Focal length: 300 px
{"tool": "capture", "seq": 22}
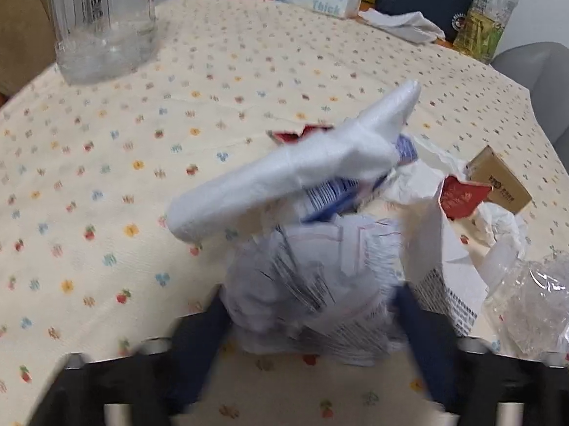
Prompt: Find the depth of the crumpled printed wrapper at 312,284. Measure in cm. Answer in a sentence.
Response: Along the camera's viewing axis, the crumpled printed wrapper at 312,284 is 9.8 centimeters out.

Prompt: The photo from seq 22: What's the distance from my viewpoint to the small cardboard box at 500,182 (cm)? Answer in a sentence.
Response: Seen from the camera, the small cardboard box at 500,182 lies at a depth of 17.7 centimeters.

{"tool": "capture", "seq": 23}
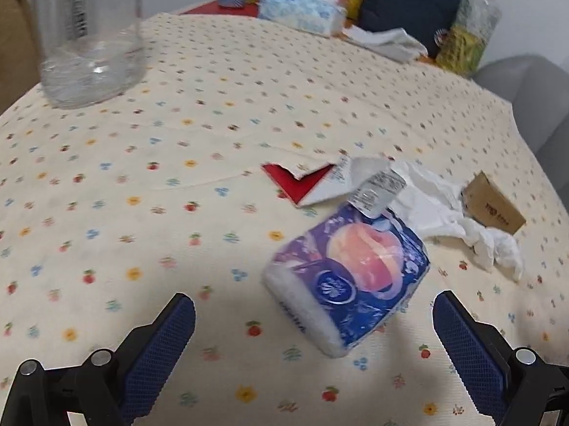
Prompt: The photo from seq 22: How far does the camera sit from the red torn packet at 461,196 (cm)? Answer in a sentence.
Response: In camera coordinates, the red torn packet at 461,196 has a depth of 15.0 centimeters.

